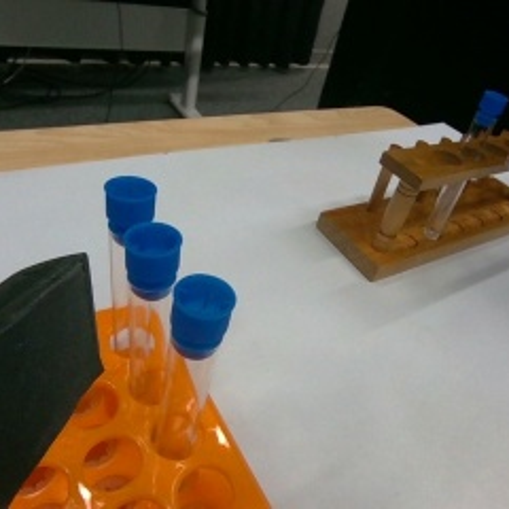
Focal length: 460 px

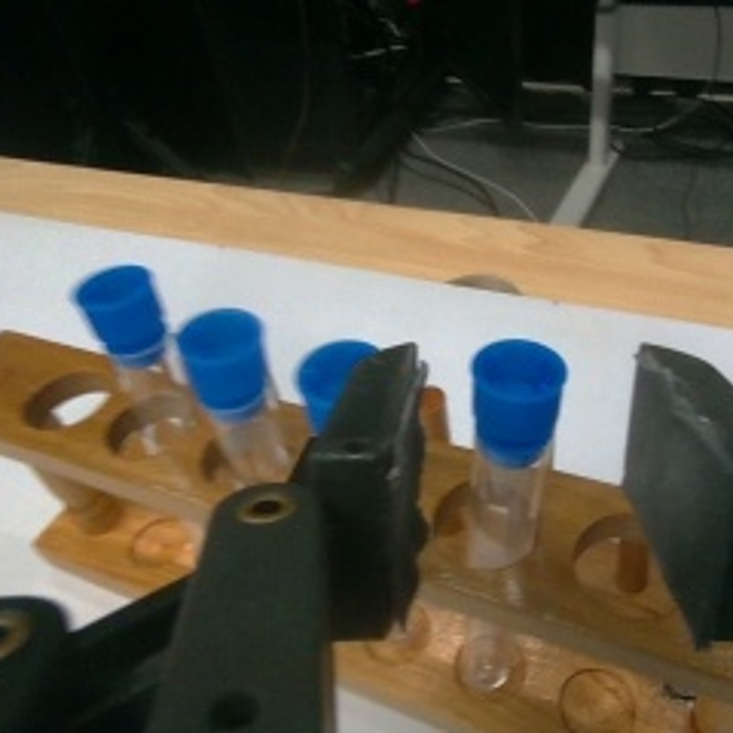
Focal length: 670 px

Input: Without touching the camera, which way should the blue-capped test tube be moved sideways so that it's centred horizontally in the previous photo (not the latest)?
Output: Left
